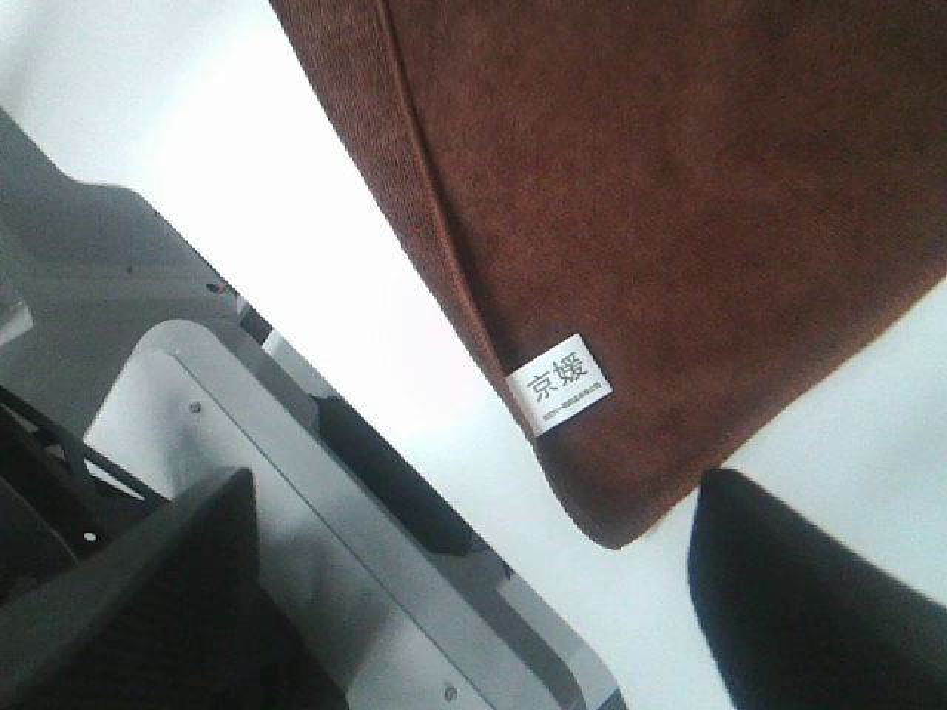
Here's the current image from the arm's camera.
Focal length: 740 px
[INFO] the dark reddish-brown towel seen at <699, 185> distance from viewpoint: 23.7 centimeters
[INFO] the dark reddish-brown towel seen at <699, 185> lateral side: Right
